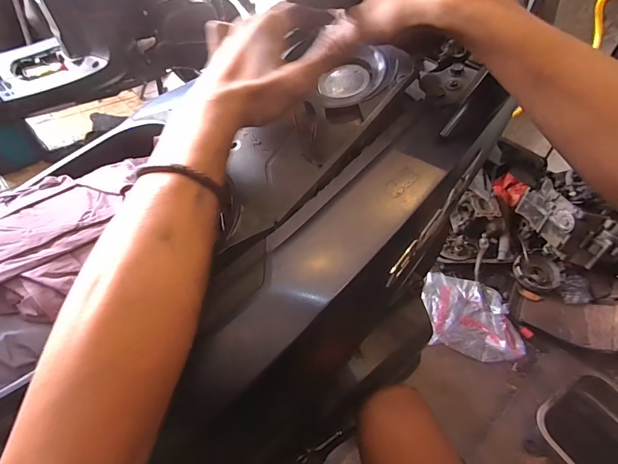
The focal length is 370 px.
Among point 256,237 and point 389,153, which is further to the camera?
point 389,153

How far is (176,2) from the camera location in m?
1.487

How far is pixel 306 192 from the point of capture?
315mm

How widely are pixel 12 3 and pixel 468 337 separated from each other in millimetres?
2347

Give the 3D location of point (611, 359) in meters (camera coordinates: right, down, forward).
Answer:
(0.786, 0.332, 0.965)

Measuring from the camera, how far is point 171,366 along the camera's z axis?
9.19 inches

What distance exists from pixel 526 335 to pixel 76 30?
184.8cm

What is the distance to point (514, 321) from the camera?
1026 millimetres

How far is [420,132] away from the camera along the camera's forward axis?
0.342 meters

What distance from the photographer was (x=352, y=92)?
0.377 m

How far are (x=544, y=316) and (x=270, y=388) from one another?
0.917 metres

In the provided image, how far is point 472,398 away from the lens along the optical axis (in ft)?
2.998

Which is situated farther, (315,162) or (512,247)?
(512,247)

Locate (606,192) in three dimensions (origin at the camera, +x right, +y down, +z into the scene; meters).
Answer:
(0.247, -0.033, 0.308)

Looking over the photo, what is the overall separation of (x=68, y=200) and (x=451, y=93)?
357mm

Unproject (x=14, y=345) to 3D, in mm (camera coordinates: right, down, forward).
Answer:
(-209, 81, 264)

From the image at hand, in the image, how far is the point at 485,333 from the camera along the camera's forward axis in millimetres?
1010

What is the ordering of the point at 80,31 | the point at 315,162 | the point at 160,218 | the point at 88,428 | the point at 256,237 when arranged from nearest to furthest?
the point at 88,428, the point at 160,218, the point at 256,237, the point at 315,162, the point at 80,31

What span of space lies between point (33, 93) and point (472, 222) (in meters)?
1.614

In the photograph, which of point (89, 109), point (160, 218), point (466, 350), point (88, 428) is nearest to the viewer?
point (88, 428)

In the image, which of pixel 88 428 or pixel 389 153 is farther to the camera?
pixel 389 153

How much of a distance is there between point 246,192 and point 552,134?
260mm

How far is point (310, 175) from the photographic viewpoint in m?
0.321
